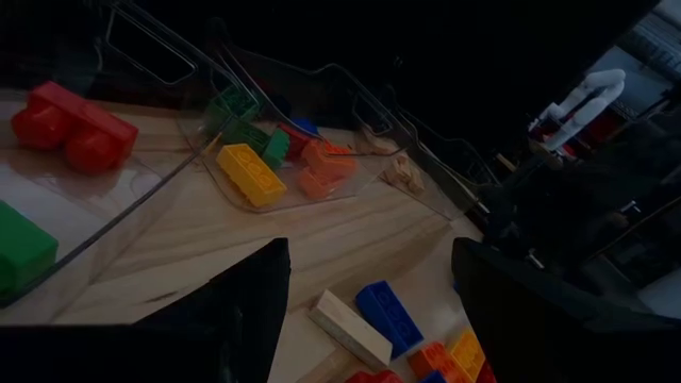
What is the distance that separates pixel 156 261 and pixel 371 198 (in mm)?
342

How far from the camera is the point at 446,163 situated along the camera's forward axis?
0.76m

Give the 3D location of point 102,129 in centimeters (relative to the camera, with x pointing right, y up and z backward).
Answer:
(-18.4, 5.0, -26.1)

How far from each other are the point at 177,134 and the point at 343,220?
0.21 metres

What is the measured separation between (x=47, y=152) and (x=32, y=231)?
0.401 ft

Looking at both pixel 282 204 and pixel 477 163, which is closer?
pixel 282 204

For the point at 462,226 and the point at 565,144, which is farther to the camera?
the point at 565,144

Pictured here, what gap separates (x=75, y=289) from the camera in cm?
20.1

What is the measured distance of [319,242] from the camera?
37.7cm

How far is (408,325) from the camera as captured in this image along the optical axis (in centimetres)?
32.7

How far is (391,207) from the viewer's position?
550 millimetres

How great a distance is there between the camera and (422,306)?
1.334 feet

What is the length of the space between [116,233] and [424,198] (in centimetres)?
52.2

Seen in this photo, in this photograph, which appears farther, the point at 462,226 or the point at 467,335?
the point at 462,226

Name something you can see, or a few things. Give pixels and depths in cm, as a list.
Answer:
- yellow brick [251, 173]: 33.5 cm

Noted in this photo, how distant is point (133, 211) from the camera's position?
0.861ft

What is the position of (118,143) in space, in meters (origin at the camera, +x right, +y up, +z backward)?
(-0.175, 0.041, -0.266)

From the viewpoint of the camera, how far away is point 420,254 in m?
0.50
